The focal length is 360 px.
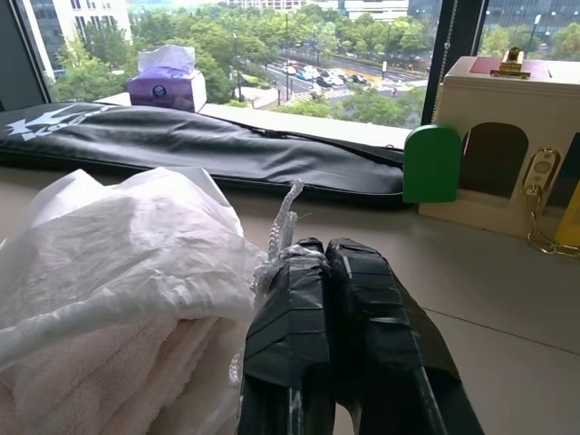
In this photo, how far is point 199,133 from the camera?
0.482m

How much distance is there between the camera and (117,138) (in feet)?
1.581

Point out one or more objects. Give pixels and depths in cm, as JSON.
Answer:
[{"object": "towel", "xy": [100, 381], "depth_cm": 14.6}]

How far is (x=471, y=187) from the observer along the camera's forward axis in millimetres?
325

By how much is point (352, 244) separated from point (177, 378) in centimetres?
12.4

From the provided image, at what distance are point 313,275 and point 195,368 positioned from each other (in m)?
0.145

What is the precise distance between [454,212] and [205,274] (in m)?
0.278

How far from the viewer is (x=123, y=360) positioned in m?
0.149

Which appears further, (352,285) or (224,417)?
(224,417)

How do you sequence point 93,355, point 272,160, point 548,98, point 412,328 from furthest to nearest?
point 272,160
point 548,98
point 93,355
point 412,328

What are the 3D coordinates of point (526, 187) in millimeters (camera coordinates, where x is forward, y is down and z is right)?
(296, -26, 201)

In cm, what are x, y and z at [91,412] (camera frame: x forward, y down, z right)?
(14.9, 8.2, -8.2)

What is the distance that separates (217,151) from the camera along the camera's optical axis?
45.2 centimetres

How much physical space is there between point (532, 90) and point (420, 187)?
0.114 m

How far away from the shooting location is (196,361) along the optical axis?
0.184m

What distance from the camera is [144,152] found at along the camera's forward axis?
453 mm

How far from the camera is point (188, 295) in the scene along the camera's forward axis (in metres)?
0.130
